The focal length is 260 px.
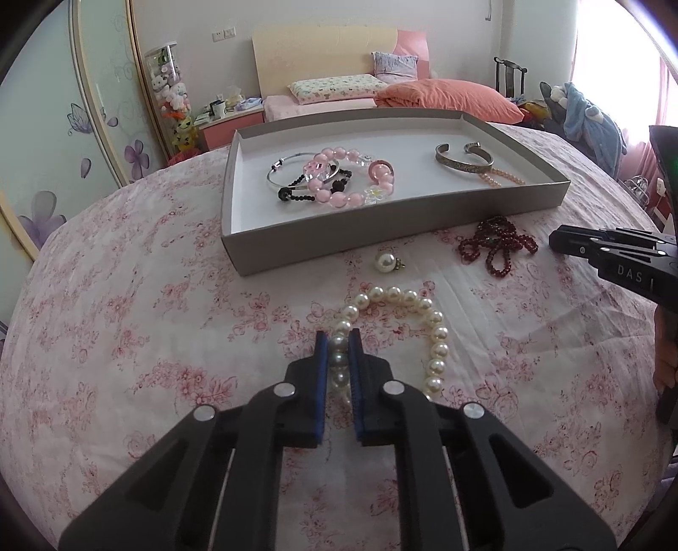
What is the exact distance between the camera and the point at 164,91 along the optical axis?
1.175 m

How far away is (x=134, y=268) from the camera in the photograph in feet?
0.567

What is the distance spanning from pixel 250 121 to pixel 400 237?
1821 mm

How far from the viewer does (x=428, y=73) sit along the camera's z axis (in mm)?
1723

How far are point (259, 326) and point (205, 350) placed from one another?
0.116ft

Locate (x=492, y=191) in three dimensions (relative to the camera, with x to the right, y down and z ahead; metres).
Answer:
(0.113, -0.062, 0.159)

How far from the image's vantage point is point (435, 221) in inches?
6.65

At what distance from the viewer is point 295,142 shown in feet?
0.928

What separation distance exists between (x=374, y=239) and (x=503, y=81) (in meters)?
2.793

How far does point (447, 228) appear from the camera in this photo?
7.08 inches

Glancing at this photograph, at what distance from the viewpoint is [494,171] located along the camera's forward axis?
23.6cm

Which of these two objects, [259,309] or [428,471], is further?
[259,309]

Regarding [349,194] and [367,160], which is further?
[367,160]

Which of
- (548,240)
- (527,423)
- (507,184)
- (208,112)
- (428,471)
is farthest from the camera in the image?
(208,112)

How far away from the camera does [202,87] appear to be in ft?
4.655

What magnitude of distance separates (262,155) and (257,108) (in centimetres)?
164.0

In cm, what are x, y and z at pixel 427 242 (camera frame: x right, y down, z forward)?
(6.2, -2.4, 17.3)

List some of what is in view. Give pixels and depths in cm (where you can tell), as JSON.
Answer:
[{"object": "floral cloth", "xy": [127, 339], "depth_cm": 13.1}, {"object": "white pearl bracelet", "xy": [439, 339]}]
